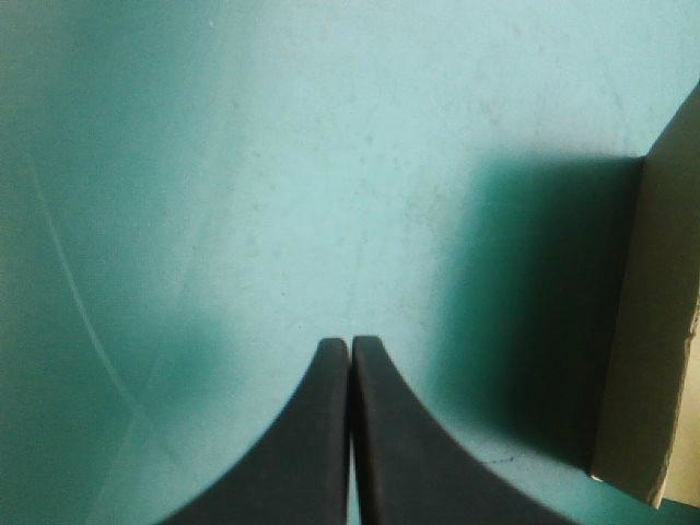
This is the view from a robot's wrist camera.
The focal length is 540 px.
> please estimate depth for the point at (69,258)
~20.3 centimetres
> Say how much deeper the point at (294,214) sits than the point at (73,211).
~3.3 centimetres
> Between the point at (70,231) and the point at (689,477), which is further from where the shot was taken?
the point at (689,477)
